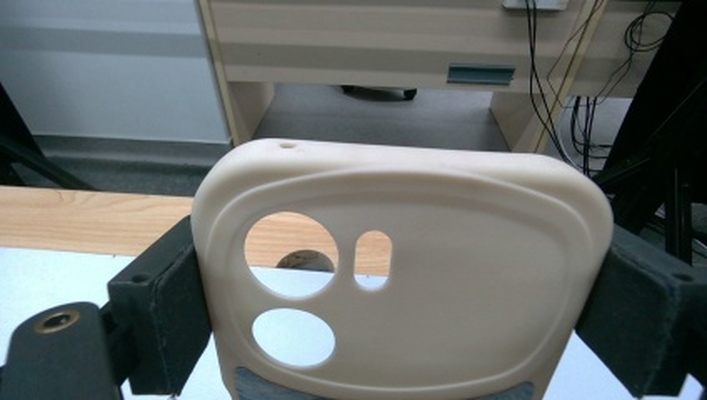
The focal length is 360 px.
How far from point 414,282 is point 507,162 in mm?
29

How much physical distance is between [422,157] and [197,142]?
5.026ft

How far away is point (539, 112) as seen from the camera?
1.281 metres

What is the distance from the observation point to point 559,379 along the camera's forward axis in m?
0.215

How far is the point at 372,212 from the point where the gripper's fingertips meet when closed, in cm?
4.6

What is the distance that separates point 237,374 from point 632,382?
0.081m

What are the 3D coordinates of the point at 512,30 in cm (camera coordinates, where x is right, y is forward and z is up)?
(49.0, 110.2, 51.6)

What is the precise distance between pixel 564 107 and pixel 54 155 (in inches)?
81.46

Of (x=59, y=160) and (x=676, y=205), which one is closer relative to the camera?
(x=676, y=205)

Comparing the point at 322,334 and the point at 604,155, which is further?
the point at 604,155

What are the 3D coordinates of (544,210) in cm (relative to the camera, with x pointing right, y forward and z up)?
(3.5, 6.5, -0.2)

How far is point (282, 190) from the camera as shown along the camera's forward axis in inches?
2.56

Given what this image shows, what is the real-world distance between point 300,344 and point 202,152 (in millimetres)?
1398

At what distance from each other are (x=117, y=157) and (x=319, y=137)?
85.2 cm

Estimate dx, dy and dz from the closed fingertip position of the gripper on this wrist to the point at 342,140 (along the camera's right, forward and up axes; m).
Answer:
(-0.053, 1.497, 0.265)

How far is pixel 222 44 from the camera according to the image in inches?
47.80

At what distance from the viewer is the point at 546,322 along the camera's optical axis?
7.5 cm

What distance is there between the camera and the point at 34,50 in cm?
124.0

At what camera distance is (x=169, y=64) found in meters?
1.240

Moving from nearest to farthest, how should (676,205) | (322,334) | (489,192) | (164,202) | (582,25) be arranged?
1. (489,192)
2. (322,334)
3. (164,202)
4. (676,205)
5. (582,25)

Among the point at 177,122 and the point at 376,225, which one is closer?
the point at 376,225

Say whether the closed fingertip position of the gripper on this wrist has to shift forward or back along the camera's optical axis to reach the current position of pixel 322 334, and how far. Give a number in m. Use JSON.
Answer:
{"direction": "forward", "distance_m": 0.125}

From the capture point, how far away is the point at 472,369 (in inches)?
3.12

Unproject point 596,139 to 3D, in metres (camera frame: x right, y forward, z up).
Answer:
(0.984, 1.453, 0.243)

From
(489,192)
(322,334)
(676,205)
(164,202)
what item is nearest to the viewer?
(489,192)

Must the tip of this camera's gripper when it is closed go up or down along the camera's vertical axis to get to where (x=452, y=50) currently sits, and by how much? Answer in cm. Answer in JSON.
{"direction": "up", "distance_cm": 48.5}

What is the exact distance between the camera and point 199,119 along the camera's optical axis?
1375 mm
